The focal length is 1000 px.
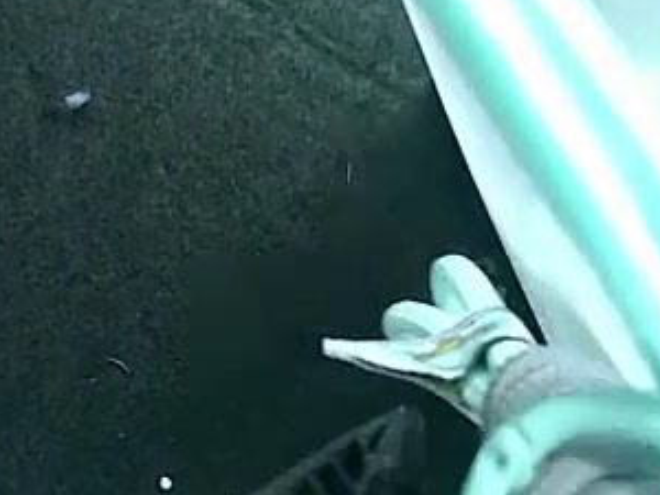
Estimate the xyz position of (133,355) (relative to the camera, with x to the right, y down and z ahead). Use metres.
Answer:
(-0.052, 0.029, 0.278)

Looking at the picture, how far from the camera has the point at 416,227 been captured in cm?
27.4

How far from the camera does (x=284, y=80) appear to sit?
11.32 inches

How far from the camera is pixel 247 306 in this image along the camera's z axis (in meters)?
0.277

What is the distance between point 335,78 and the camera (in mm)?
286

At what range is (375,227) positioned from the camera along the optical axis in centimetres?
27.6

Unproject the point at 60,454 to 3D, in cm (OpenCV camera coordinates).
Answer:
(-7.1, 5.5, 27.6)

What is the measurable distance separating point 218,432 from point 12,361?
59 mm

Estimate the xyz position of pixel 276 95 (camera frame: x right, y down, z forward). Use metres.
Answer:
(-0.015, -0.043, 0.287)

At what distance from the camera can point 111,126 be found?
0.953ft

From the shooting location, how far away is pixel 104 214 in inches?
11.24

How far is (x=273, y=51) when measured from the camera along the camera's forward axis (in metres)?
0.290

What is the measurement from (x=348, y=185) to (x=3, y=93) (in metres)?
0.100

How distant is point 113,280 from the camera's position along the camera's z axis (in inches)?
11.11

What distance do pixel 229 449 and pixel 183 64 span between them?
0.108 m
